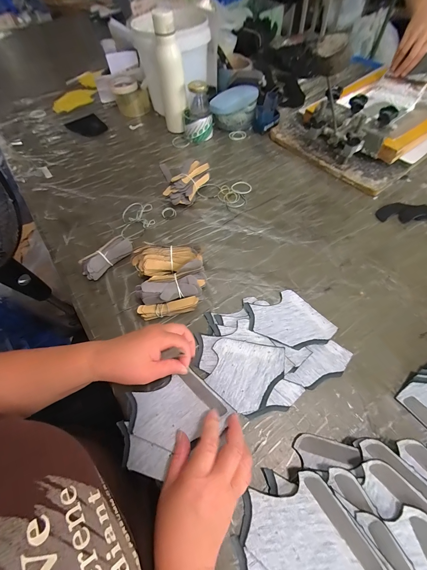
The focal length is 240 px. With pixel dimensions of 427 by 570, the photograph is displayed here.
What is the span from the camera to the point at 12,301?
839 millimetres

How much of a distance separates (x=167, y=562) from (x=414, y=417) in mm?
333

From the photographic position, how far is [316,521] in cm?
25.5

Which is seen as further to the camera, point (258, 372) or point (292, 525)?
point (258, 372)

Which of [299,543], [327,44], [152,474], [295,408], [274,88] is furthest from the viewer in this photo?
[274,88]

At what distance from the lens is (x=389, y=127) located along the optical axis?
53.2 centimetres

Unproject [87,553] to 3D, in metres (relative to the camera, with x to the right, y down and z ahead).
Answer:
(-0.096, 0.205, 0.185)

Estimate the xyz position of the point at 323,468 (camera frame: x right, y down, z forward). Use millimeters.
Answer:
(131, 217, 287)

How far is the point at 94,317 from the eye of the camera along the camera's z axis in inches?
16.19

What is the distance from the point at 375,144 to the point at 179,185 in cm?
46.3

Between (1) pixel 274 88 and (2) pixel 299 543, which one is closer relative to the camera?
(2) pixel 299 543

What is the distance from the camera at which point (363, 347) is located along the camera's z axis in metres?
0.38

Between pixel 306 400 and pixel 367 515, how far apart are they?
0.12 metres

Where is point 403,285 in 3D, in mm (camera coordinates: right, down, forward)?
(335, 0, 426)

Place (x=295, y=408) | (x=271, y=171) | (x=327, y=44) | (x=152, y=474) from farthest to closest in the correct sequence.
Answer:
(x=271, y=171) > (x=327, y=44) > (x=295, y=408) > (x=152, y=474)

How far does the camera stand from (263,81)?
669 mm

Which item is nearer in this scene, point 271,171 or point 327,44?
point 327,44

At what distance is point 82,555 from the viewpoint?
182 mm

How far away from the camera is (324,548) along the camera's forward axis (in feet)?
0.80

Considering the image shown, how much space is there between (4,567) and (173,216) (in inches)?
20.17

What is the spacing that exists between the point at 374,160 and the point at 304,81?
51.2 cm

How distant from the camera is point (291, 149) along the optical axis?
0.66 metres

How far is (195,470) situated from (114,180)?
0.63 meters
